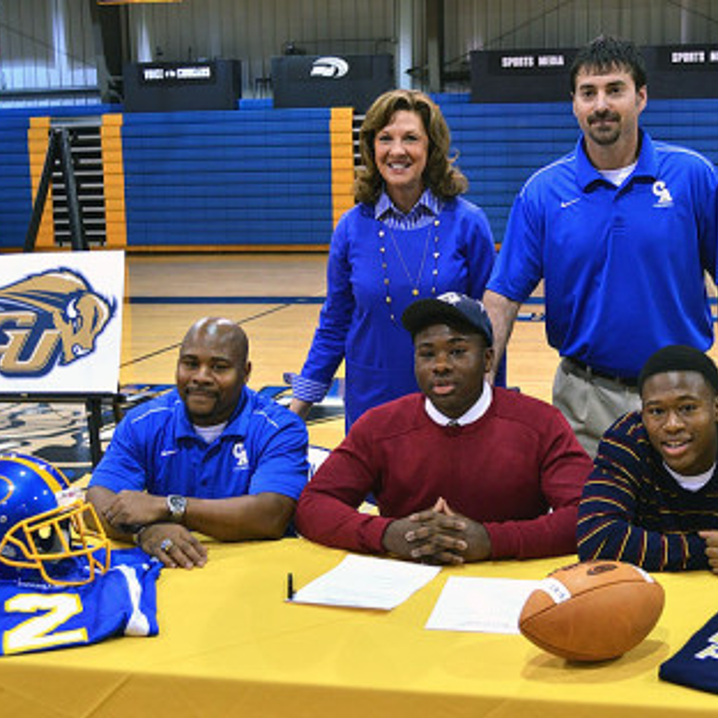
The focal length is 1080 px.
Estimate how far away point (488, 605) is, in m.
2.297
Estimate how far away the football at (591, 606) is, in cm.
199.9
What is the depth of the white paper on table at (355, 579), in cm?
242.8
